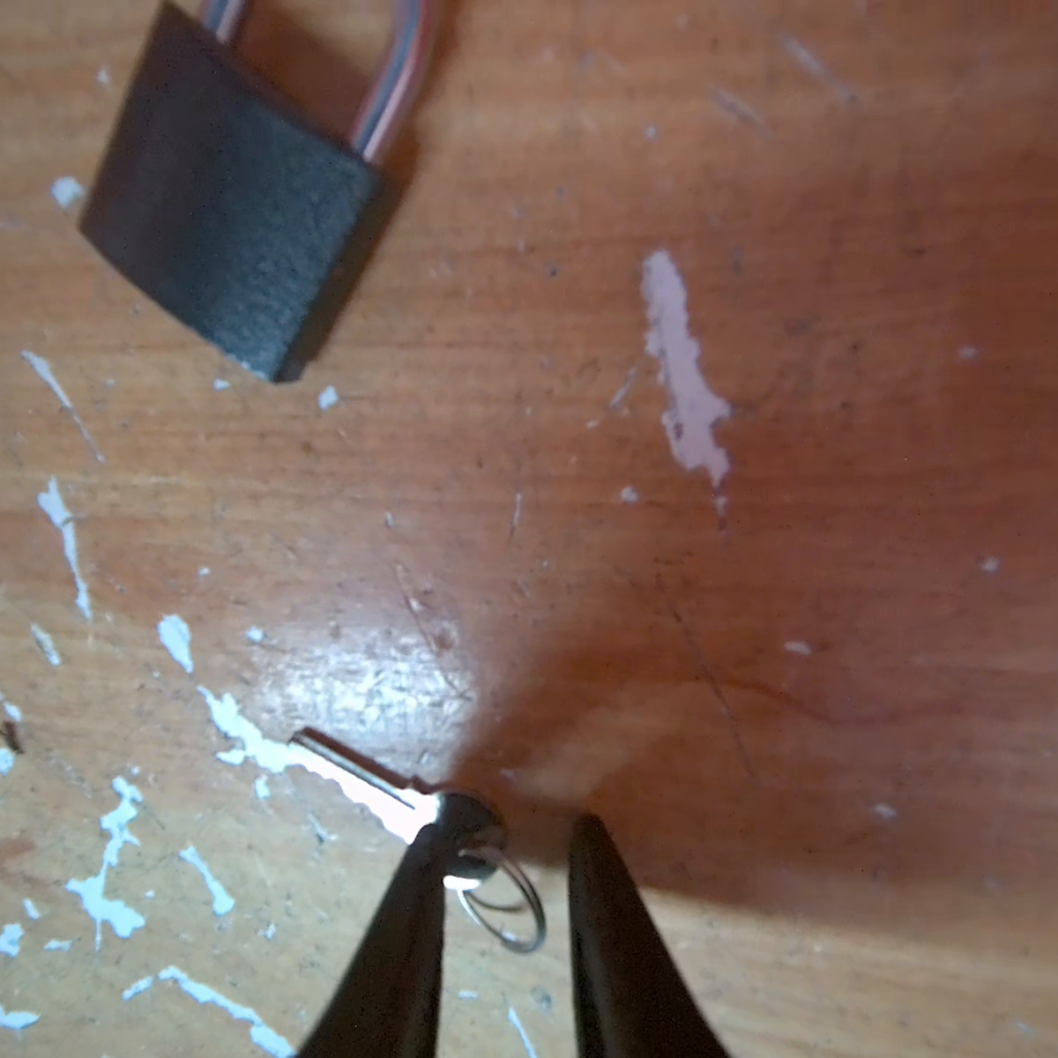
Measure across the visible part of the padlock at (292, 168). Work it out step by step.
Actual size ~ 3.4 cm
Opposite edges: (122, 106), (390, 205)
Size in pixels = sqrt((390 - 122)**2 + (205 - 106)**2) = 286 px
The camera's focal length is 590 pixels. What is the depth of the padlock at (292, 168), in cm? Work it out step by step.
Distance = focal length * actual size / size in pixels = 590 * 3.4 / 286 = 7.0 cm
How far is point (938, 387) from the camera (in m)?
0.072
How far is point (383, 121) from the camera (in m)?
0.071
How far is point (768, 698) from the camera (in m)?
0.086
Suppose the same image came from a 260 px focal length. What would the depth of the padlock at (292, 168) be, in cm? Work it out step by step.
Distance = focal length * actual size / size in pixels = 260 * 3.4 / 286 = 3.1 cm
